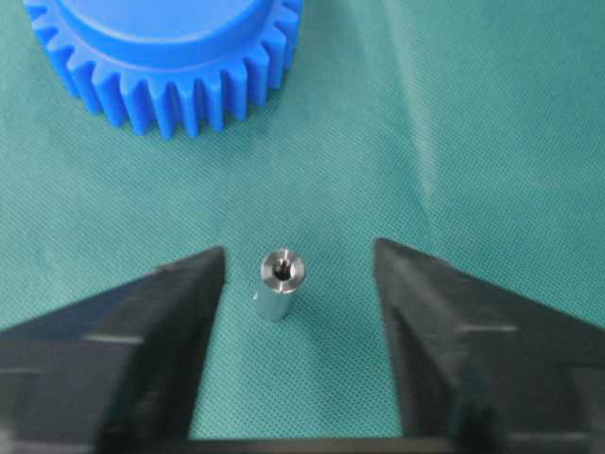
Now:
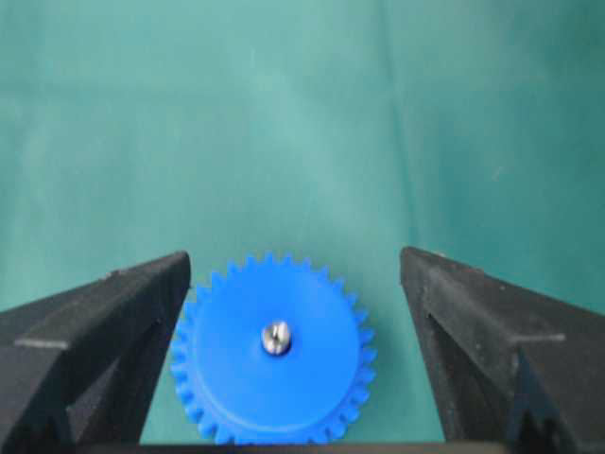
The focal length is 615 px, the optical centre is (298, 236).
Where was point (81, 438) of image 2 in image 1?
on the gripper
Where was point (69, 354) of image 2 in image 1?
on the gripper
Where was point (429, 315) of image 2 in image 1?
on the gripper
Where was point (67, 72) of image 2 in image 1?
out of view
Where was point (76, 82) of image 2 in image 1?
out of view
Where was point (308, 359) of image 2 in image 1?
out of view
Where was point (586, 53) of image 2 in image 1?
out of view
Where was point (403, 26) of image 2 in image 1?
out of view
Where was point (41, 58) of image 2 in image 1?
out of view
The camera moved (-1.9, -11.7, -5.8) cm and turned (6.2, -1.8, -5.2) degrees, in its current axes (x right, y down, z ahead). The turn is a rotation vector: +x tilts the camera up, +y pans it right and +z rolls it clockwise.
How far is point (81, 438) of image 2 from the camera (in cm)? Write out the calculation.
Same point in image 1: it moves with the camera, so can't triangulate
Estimated depth ≈ 11.4 cm
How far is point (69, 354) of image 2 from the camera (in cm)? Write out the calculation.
Same point in image 1: it moves with the camera, so can't triangulate
Estimated depth ≈ 8.7 cm
